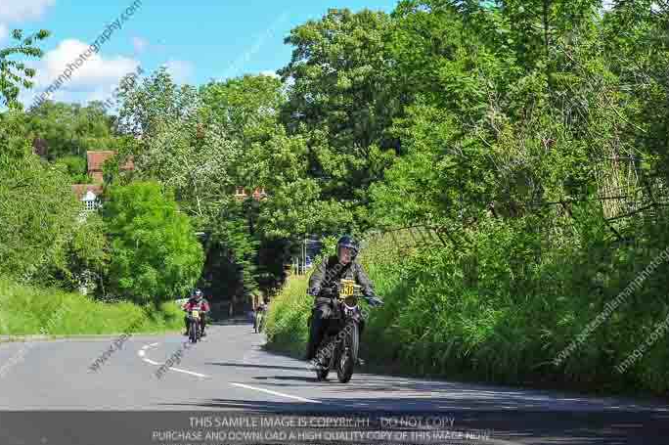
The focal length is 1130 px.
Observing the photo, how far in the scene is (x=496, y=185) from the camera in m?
20.5

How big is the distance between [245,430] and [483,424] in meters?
2.10

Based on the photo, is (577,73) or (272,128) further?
(272,128)

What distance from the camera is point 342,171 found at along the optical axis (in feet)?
197

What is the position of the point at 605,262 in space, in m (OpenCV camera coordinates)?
(3.62, 0.53, 15.11)

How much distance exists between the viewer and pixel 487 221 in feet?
68.3

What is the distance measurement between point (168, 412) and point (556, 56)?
1310 cm

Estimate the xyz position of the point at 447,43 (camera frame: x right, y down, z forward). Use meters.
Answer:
(5.09, -8.07, 50.92)

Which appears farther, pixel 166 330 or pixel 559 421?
pixel 166 330

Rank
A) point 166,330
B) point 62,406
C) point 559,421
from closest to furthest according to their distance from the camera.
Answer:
point 559,421, point 62,406, point 166,330

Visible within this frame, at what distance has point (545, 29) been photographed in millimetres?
23496

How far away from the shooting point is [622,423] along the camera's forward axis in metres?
10.0

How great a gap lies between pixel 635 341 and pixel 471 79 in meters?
9.53

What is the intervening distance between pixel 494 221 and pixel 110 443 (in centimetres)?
1268

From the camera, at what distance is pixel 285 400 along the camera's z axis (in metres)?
12.9

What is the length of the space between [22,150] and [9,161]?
53 centimetres

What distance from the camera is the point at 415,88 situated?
169 ft

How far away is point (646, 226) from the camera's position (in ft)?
46.7

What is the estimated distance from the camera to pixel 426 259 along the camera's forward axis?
69.4 feet

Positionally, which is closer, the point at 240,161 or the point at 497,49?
the point at 497,49

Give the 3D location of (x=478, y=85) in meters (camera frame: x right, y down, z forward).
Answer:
(2.85, -2.71, 22.35)

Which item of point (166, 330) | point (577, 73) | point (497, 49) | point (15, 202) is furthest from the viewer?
point (166, 330)

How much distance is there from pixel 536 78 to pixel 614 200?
3928 mm
